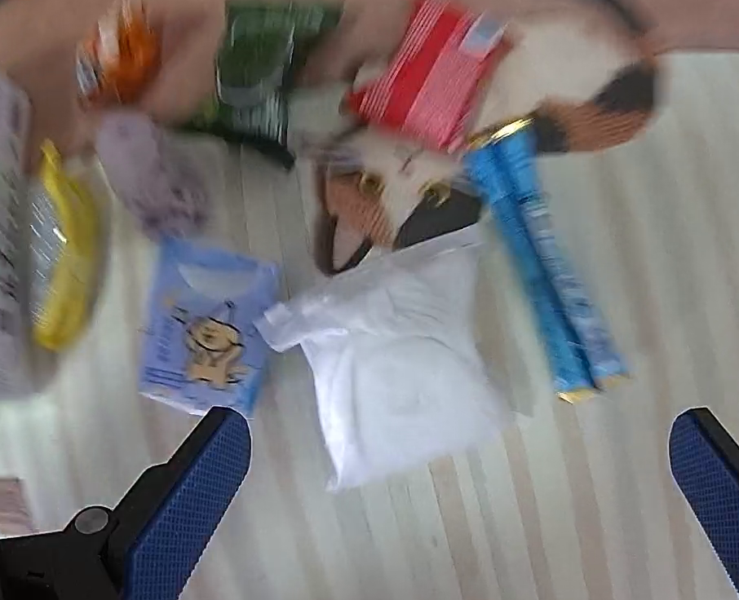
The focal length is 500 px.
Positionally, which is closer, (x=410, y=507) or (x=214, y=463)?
(x=214, y=463)

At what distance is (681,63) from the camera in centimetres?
28.0

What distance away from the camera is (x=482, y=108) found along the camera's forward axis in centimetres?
29.0

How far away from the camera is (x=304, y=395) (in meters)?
0.287

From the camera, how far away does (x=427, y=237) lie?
0.285m

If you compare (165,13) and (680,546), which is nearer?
(680,546)

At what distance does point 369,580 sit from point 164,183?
280 mm

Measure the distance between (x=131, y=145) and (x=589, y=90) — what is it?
30.2 centimetres

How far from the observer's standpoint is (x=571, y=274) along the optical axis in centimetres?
27.3

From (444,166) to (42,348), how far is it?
30.8cm

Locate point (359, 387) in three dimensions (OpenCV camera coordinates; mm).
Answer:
(-6, 46, 262)

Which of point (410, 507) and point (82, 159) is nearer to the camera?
point (410, 507)

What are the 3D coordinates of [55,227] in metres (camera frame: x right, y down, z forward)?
(-0.234, -0.048, 0.315)

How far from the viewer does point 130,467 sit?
0.294 m

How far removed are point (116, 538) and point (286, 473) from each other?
22.1 centimetres

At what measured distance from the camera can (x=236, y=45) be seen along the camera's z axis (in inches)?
10.64

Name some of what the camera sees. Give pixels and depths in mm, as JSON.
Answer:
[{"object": "green packet", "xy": [262, 70], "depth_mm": 272}, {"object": "white plastic bag", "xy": [403, 357], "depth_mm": 261}, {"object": "blue tube pack", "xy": [544, 258], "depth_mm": 275}, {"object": "striped tablecloth", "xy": [706, 284], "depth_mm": 265}, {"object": "red packet", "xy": [433, 70], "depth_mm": 281}, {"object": "cat-shaped cushion", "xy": [587, 96], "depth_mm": 284}]

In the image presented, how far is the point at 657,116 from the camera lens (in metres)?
0.278
